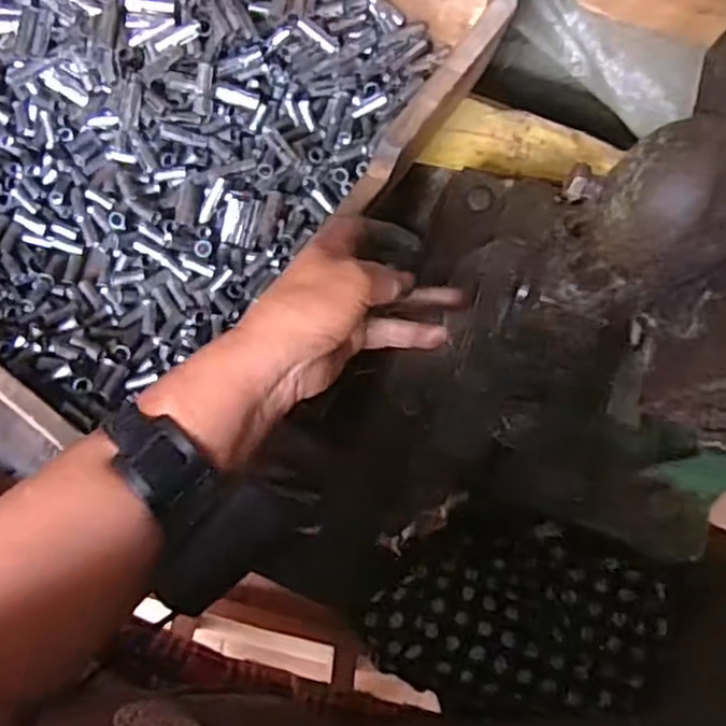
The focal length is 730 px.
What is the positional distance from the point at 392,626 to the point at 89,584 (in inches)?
9.07

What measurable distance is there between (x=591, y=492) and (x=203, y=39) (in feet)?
1.36

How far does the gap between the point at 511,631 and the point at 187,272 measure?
317mm

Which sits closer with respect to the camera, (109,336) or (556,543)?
(109,336)

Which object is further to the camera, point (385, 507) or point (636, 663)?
point (385, 507)

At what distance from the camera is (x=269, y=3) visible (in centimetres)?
52.8

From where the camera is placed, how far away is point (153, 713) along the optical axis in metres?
0.34

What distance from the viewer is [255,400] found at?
38.0 centimetres

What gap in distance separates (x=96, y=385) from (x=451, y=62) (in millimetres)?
329

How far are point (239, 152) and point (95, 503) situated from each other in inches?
12.28

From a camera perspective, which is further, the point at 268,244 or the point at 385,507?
the point at 385,507

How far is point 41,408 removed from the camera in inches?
17.42

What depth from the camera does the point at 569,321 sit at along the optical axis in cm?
44.9

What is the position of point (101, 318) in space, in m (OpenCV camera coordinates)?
(-0.186, -0.031, 0.502)

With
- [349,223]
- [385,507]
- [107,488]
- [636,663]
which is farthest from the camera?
[385,507]

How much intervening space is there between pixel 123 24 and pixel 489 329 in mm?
342

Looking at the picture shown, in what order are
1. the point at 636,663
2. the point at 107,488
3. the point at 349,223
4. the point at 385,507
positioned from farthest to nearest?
1. the point at 385,507
2. the point at 636,663
3. the point at 349,223
4. the point at 107,488

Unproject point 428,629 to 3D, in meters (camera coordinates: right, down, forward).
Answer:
(0.038, 0.165, 0.502)

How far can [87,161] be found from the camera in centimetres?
52.6

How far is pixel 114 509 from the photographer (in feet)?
1.13

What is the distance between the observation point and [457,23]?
0.55 meters

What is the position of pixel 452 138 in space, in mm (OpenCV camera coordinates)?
(73, -185, 599)

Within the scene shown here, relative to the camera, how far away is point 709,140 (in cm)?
31.0
